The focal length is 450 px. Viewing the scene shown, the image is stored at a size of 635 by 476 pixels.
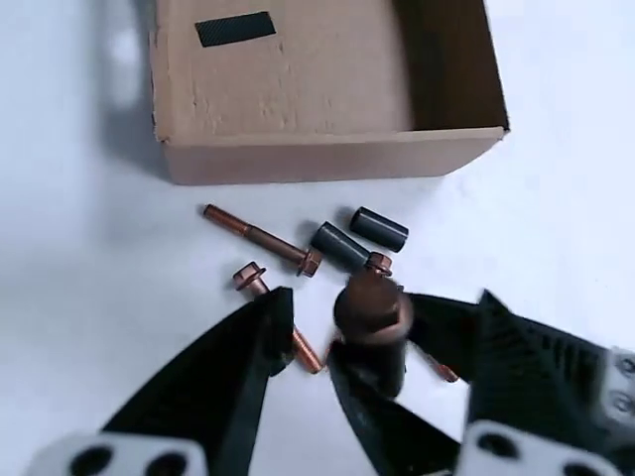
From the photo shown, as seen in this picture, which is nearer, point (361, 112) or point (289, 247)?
point (289, 247)

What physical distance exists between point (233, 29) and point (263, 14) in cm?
2.5

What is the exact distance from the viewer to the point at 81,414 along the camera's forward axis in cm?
23.4

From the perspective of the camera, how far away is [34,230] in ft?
0.816

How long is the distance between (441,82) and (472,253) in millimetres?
124

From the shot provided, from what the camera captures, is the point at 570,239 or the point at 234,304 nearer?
the point at 234,304

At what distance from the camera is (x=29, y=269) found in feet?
0.799

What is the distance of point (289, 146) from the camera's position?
0.759 ft

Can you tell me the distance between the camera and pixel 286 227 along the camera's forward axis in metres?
0.280

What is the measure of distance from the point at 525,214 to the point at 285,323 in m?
0.251

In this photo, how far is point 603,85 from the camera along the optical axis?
1.199ft

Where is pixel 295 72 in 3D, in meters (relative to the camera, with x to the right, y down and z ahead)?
(-0.015, -0.112, 0.305)

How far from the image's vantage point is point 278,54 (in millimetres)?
306

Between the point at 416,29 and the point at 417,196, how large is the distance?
131 millimetres

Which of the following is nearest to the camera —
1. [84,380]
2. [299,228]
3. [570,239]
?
[84,380]

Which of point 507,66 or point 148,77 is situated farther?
point 507,66

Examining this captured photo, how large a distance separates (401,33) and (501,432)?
0.317 metres

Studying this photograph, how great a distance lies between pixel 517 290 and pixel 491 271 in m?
0.022

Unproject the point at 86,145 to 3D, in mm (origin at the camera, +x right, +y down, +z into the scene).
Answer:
(-136, -54, 265)

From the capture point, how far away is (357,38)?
0.322m

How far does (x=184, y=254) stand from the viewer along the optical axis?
0.263 meters

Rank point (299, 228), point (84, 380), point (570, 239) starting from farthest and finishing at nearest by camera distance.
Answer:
point (570, 239) > point (299, 228) > point (84, 380)

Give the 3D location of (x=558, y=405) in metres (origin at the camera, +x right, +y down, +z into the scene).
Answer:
(0.044, 0.030, 0.082)
